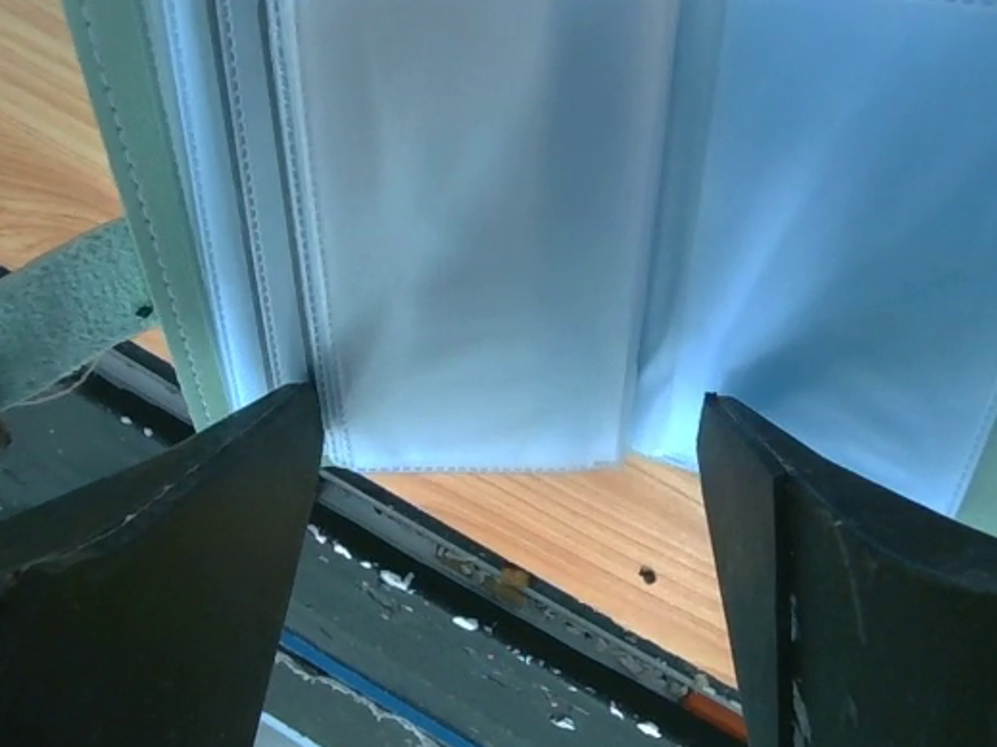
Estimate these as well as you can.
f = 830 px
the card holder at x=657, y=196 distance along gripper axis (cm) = 1.5
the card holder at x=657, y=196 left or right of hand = right
